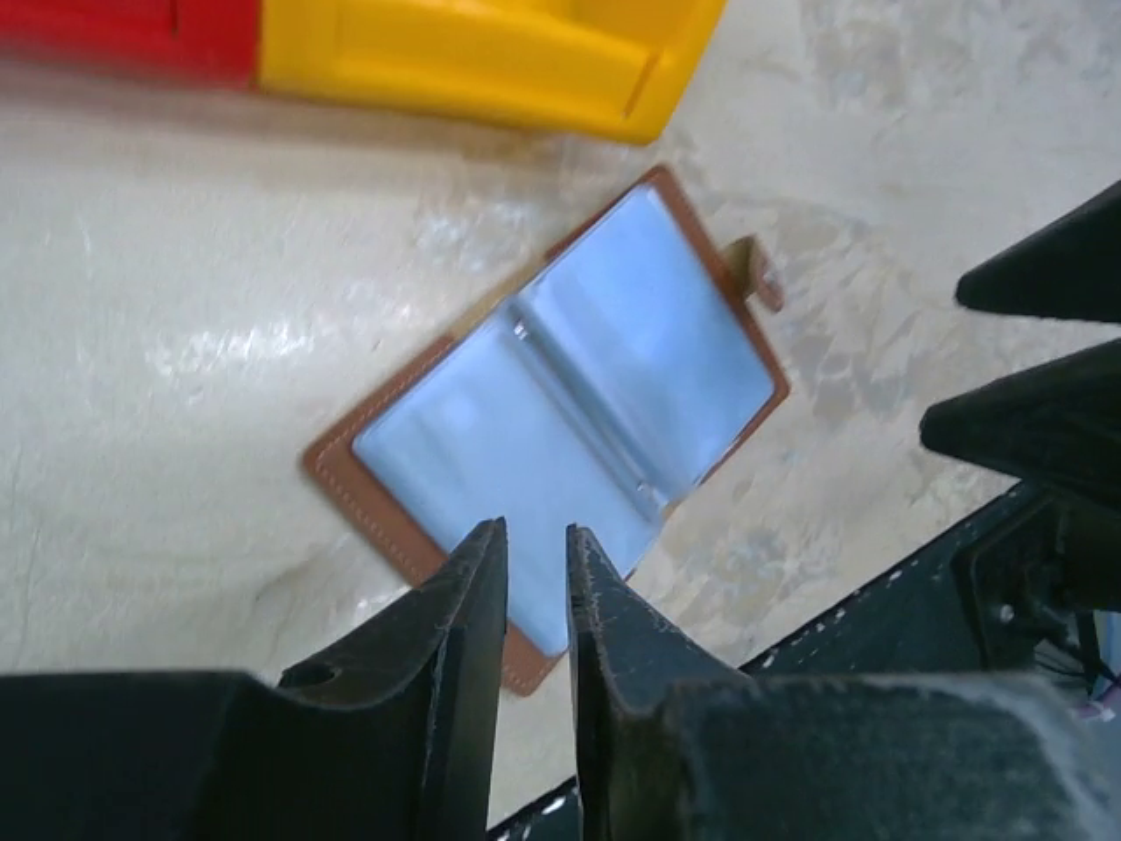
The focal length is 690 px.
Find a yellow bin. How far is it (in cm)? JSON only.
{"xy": [601, 69], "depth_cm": 19.3}
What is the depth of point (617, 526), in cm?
22.5
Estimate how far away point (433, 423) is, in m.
0.197
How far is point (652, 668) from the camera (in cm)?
7.4
